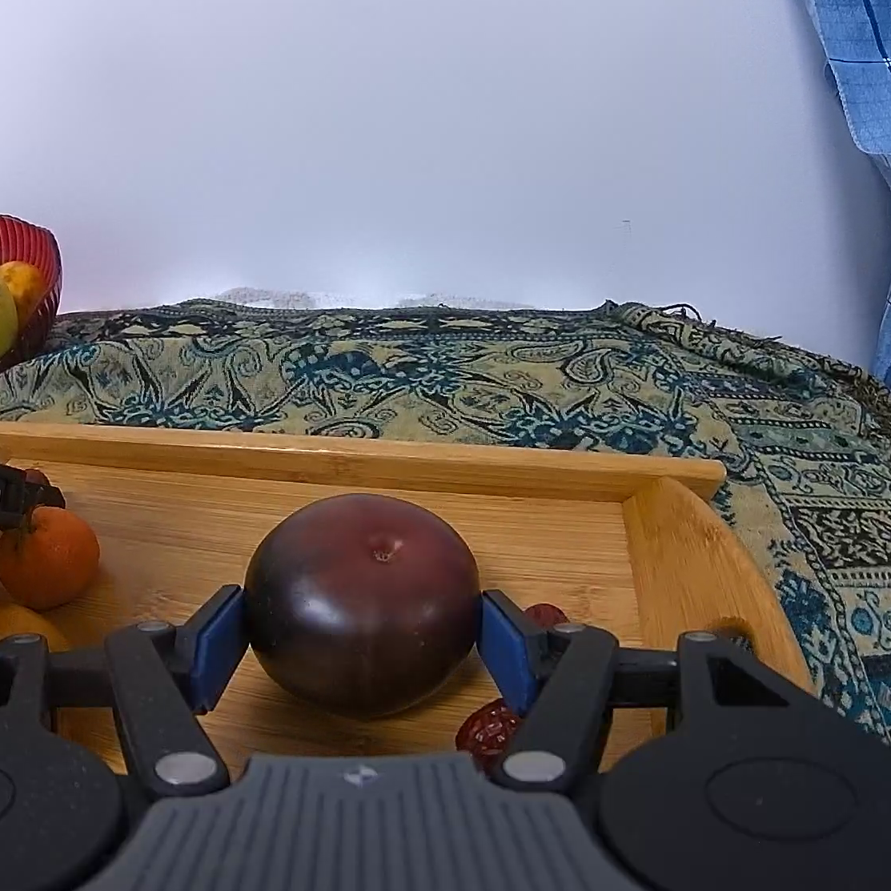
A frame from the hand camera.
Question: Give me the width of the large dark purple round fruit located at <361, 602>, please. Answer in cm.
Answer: That'd be about 5.5 centimetres.

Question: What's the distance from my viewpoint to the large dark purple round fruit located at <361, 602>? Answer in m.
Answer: Somewhere near 0.124 metres.

